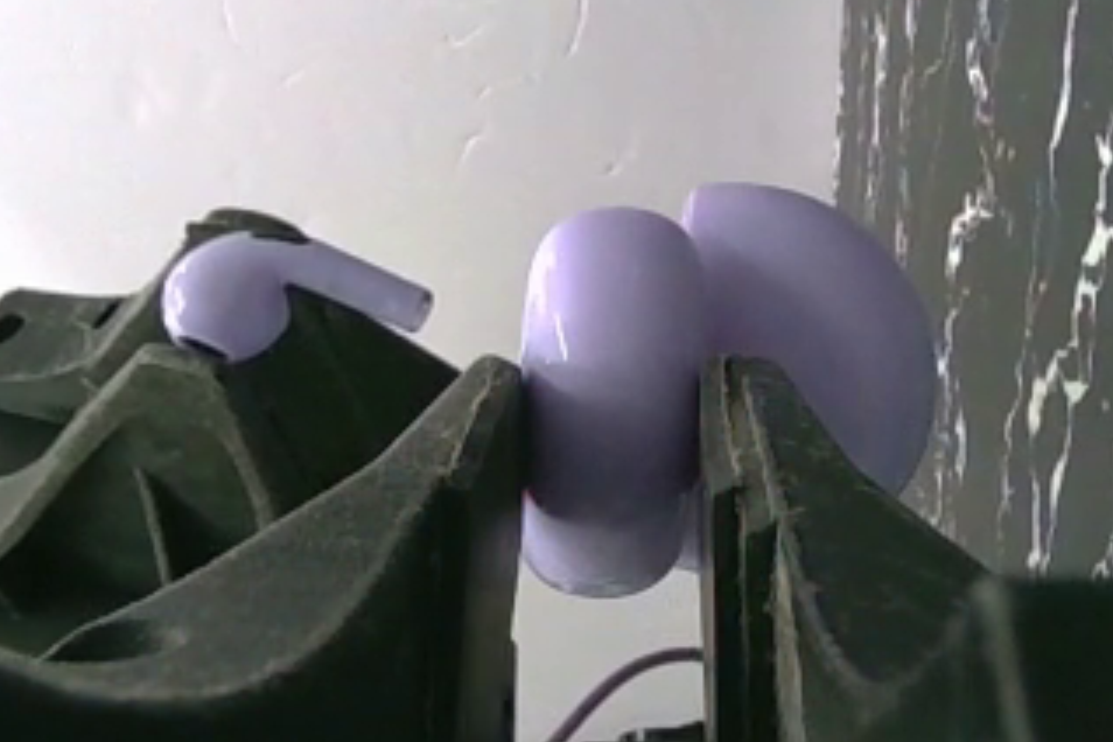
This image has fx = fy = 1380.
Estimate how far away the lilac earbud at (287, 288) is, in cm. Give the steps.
Real span ≈ 2.8 cm
Opposite edges: (161, 311), (385, 271)
Apparent span = √((385 − 161)² + (311 − 271)²) = 228 px
Depth = focal length × real span ÷ apparent span = 1380 × 2.8 ÷ 228 = 16.9 cm
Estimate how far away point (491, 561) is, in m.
0.120
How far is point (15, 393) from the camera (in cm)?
25.2
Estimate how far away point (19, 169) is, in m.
0.762
